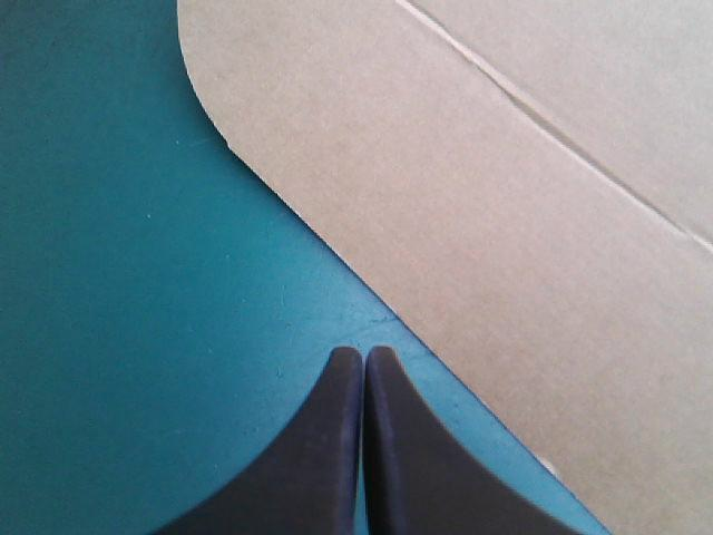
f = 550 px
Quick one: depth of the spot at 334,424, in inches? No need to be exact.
About 3 inches
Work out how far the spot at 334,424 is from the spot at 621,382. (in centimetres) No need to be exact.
About 17 centimetres
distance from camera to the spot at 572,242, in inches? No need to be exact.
About 9 inches
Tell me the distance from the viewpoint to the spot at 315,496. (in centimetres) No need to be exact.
About 7 centimetres
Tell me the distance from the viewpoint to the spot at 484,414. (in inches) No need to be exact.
About 9 inches
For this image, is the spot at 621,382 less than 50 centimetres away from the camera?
Yes
